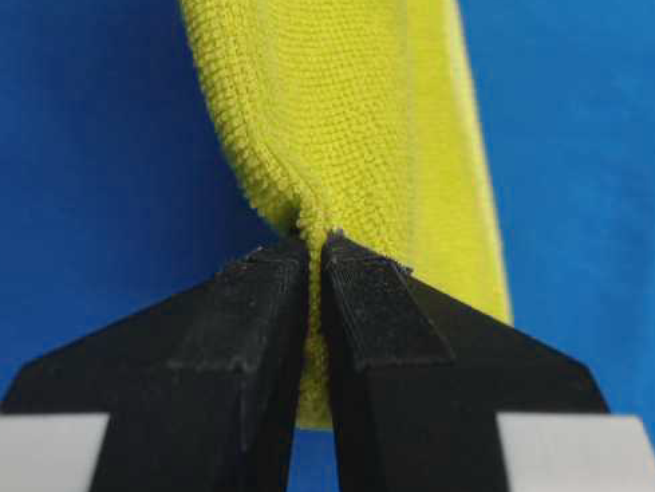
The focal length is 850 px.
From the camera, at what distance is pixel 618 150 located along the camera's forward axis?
0.270m

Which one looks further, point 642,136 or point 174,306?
point 642,136

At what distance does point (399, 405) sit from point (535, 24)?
21.3 centimetres

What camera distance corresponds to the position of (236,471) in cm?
8.1

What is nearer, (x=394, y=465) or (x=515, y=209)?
(x=394, y=465)

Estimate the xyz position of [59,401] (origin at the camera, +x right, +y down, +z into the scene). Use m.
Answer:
(-0.026, 0.015, 0.083)

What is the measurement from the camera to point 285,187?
14.8cm

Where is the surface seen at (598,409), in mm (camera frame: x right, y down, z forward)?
(24, 15, 78)

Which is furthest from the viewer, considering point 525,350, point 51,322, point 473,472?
point 51,322

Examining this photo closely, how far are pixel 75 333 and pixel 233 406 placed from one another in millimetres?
188

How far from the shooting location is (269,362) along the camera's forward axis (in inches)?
4.18

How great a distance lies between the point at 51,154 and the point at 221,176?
0.053 meters

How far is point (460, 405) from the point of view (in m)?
0.084

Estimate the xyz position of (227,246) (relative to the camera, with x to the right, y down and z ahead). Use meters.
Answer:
(-0.031, 0.000, 0.261)

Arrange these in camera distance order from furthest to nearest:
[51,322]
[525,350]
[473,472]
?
[51,322], [525,350], [473,472]

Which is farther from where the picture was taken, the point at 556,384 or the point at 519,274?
the point at 519,274

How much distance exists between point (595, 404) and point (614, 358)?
0.200 m

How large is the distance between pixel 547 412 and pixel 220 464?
30 millimetres

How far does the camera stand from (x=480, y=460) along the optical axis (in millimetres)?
73

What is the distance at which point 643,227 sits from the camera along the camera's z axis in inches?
10.61

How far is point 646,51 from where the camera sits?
0.272m

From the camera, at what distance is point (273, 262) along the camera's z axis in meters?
0.127

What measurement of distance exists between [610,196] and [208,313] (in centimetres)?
19.2
